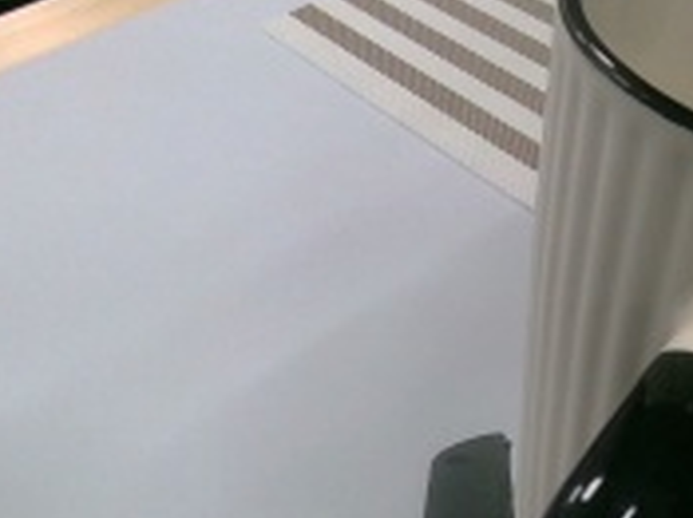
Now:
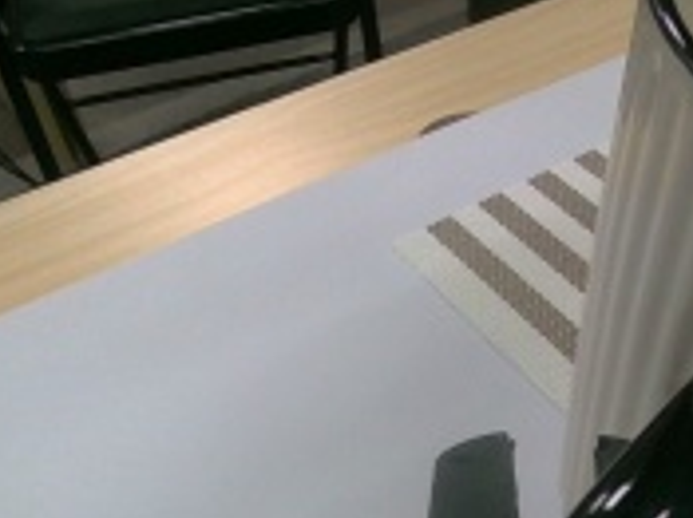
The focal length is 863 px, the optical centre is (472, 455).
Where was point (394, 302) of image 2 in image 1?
[261, 67]
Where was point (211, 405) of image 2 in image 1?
[108, 146]
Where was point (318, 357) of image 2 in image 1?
[197, 108]
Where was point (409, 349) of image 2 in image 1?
[274, 96]
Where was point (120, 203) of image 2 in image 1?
[33, 37]
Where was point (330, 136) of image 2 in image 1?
out of view
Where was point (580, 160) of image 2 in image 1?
out of view
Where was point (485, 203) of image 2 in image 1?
out of view
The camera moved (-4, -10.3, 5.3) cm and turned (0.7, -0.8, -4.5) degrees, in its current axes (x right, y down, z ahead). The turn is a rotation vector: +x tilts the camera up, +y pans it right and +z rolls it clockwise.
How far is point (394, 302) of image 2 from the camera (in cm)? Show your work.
Match in image 1: (261, 67)
Lens distortion: small
Without the rotation = (261, 67) rotated by (-0.7, 0.8, 4.5) degrees = (305, 66)
Disparity in y = 66 - 302 = -236 px
Pixels from centre = 66 - 455 = -389 px
Depth = (focal length · move down - pixels from centre · move ahead) / disparity = (863 · (-10.3) - (-389) · 5.3) / (-236) = (-8888.9 - (-2061.7)) / (-236) = -6827.2 / (-236) = 28.9 cm
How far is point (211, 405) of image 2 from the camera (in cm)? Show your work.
Match in image 1: (108, 146)
Lens distortion: small
Without the rotation = (108, 146) rotated by (-0.7, 0.8, 4.5) degrees = (148, 133)
Disparity in y = 133 - 405 = -272 px
Pixels from centre = 133 - 455 = -322 px
Depth = (focal length · move down - pixels from centre · move ahead) / disparity = (863 · (-10.3) - (-322) · 5.3) / (-272) = (-8888.9 - (-1706.6)) / (-272) = -7182.3 / (-272) = 26.4 cm
